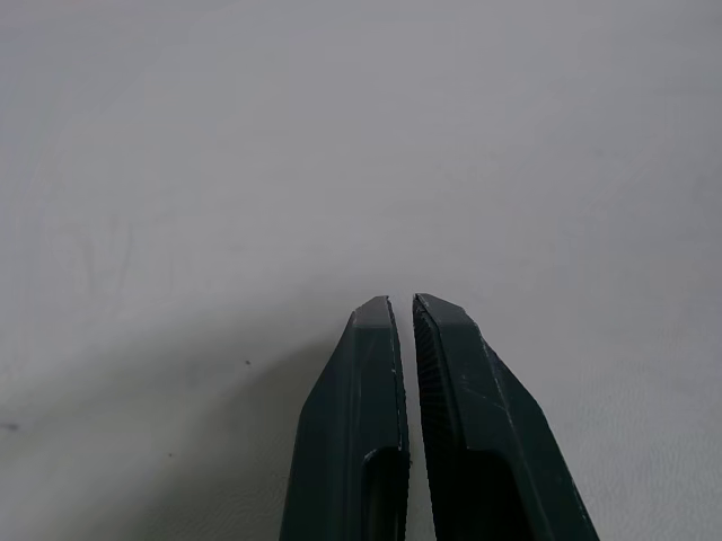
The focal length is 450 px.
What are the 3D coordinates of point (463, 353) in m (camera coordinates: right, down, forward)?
(0.016, 0.013, 0.071)

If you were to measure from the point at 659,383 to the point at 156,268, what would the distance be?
0.451ft

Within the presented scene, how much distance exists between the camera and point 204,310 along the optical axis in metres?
0.119

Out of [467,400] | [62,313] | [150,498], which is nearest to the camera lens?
[467,400]

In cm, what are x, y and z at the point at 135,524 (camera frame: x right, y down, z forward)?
(-4.3, 4.8, 8.4)

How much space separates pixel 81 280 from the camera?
129 mm

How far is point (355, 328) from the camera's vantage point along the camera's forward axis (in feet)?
0.257

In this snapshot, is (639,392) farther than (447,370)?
Yes

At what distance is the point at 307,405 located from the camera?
6.5cm

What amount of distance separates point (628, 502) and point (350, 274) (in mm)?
82

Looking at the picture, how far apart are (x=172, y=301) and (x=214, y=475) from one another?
5.2 centimetres

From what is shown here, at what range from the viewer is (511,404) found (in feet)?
0.210

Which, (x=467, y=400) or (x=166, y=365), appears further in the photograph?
(x=166, y=365)

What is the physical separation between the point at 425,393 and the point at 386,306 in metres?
0.021

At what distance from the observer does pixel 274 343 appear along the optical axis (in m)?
0.111

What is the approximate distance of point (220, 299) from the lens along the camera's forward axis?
122 mm

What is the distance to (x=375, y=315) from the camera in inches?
3.36

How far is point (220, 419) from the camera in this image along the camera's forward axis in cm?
9.8

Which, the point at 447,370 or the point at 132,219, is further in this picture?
the point at 132,219

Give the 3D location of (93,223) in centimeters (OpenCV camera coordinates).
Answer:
(-8.9, -1.6, 14.7)

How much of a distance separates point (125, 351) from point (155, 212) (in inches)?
2.23

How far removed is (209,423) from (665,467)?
9.9 centimetres

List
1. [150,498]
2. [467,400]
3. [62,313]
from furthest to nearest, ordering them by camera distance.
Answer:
[62,313]
[150,498]
[467,400]
